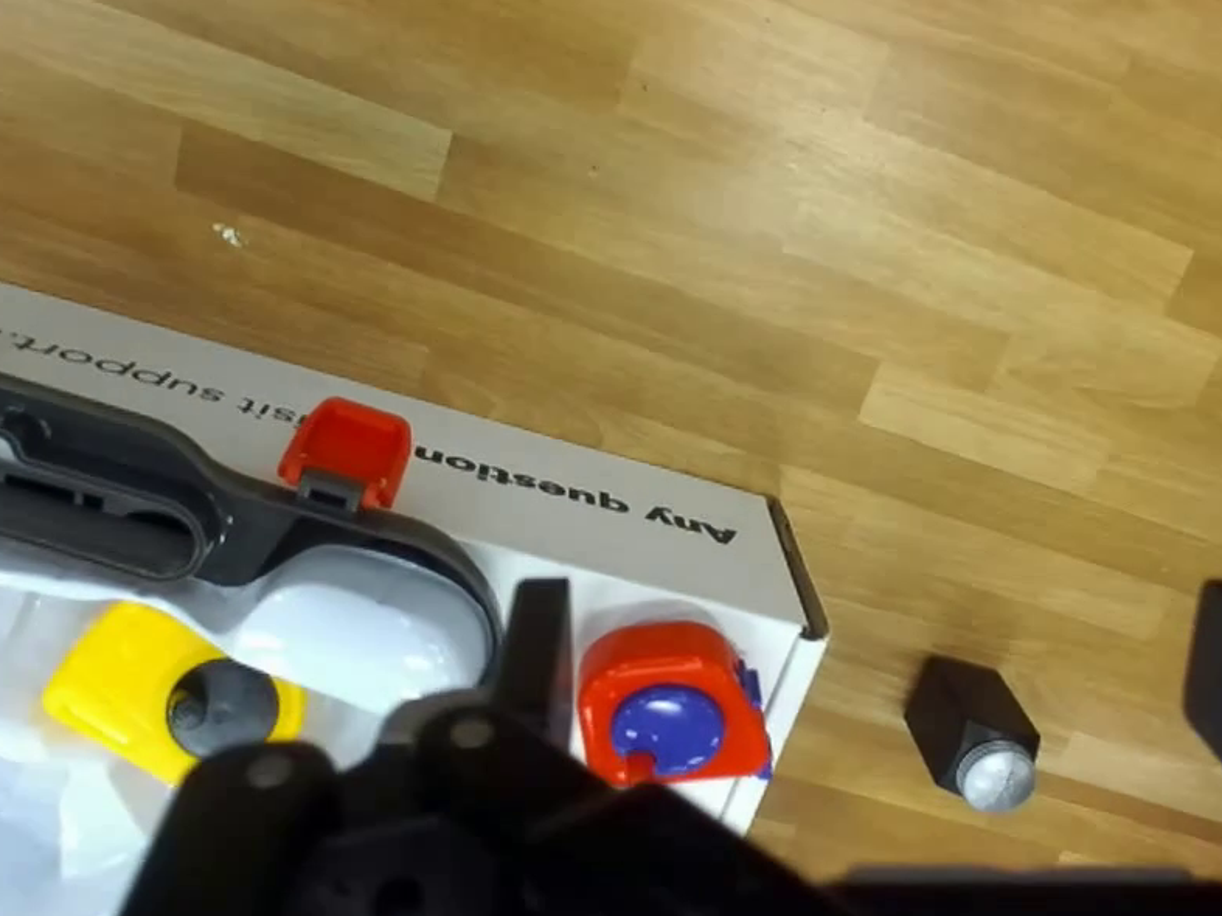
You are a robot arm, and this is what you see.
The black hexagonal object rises 59 millimetres from the tabletop.
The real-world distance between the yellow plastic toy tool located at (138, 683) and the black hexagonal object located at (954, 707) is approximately 313 millimetres.
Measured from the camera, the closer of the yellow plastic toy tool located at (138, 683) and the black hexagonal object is the yellow plastic toy tool.
